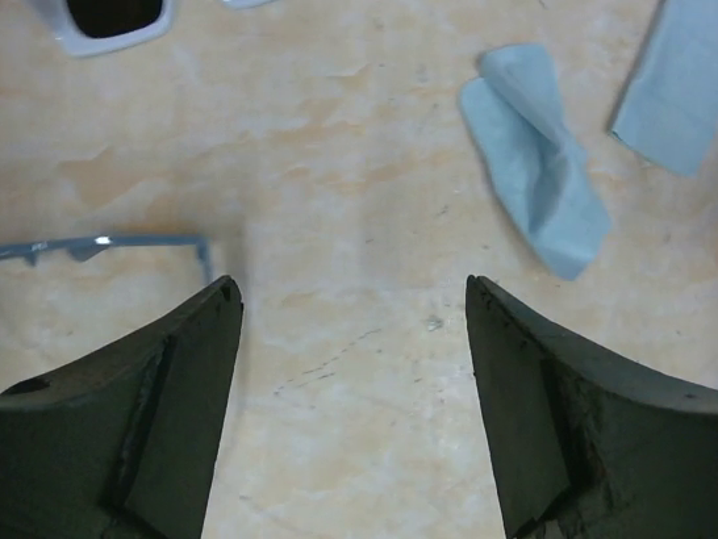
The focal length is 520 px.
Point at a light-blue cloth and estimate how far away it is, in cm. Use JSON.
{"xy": [512, 108], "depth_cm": 30.5}
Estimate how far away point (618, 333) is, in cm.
31.8
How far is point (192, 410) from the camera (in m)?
0.105
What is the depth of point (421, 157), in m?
0.299
